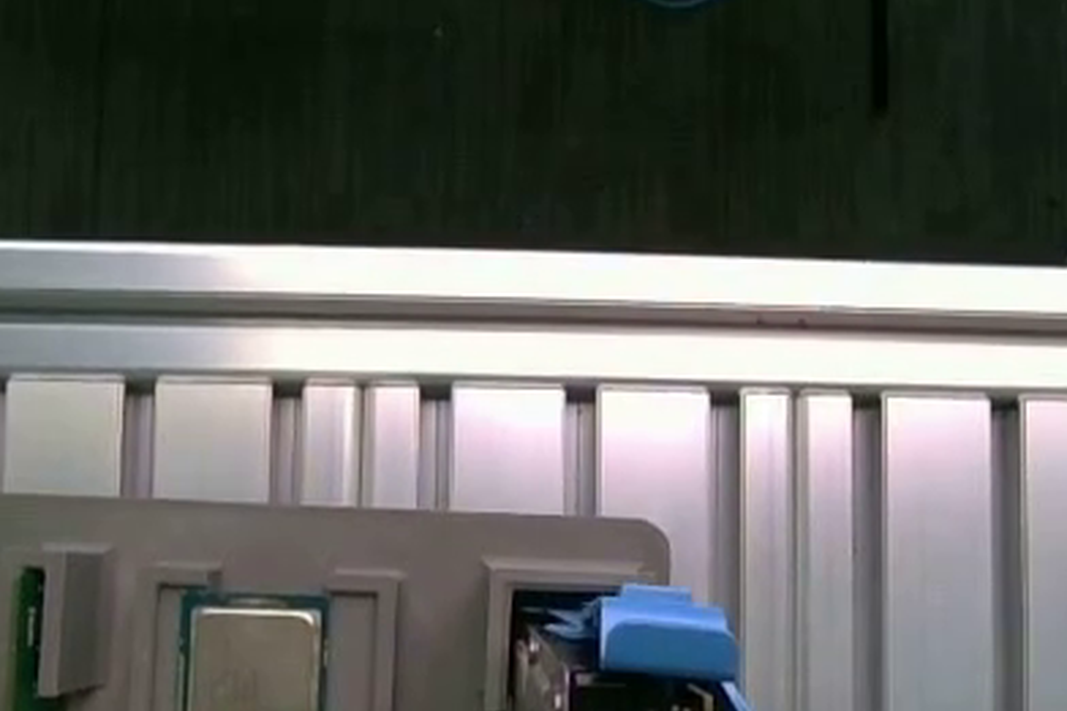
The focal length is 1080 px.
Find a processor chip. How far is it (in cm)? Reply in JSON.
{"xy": [249, 646], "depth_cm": 26.5}
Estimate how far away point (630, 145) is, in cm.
114.7
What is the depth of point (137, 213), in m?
1.12
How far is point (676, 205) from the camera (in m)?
1.15
